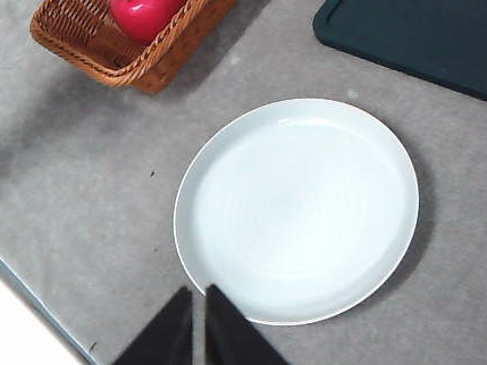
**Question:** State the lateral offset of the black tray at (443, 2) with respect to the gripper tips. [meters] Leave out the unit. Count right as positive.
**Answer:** 0.204

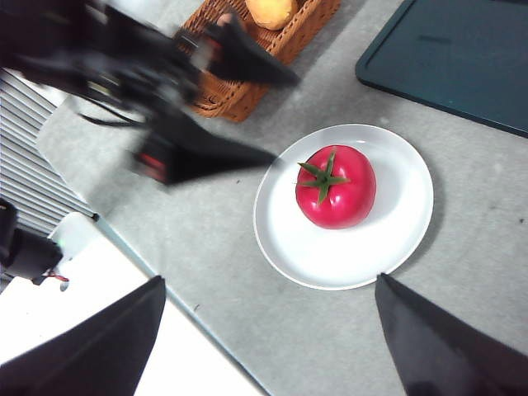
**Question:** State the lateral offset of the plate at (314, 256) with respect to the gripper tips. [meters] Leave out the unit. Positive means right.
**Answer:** 0.045

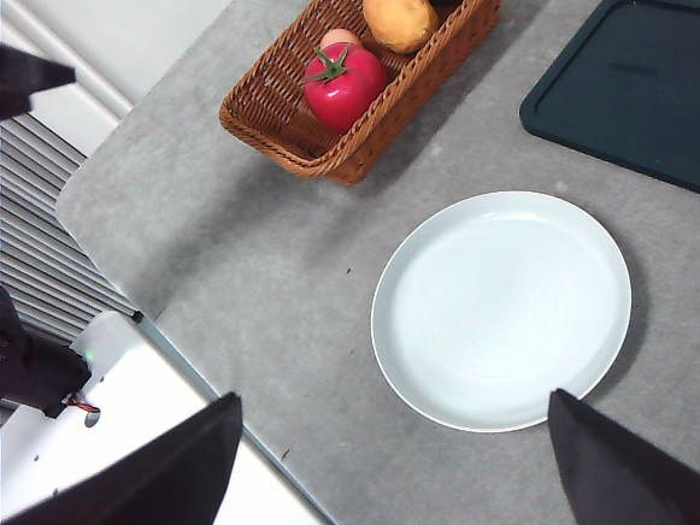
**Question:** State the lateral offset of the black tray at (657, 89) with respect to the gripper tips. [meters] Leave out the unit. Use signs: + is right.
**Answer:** 0.204

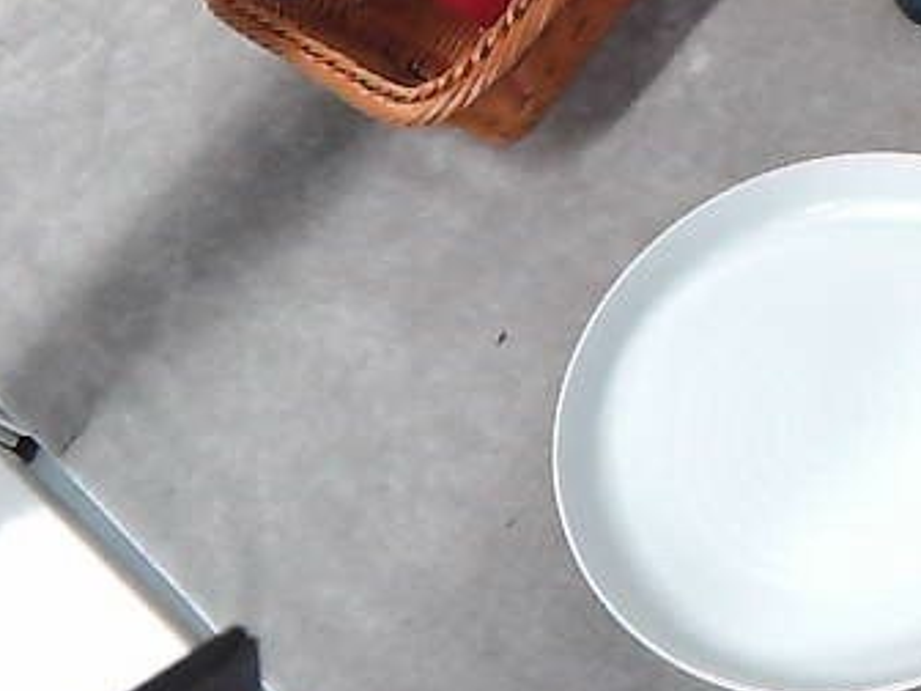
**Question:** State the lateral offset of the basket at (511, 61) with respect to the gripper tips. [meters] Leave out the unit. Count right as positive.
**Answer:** -0.036

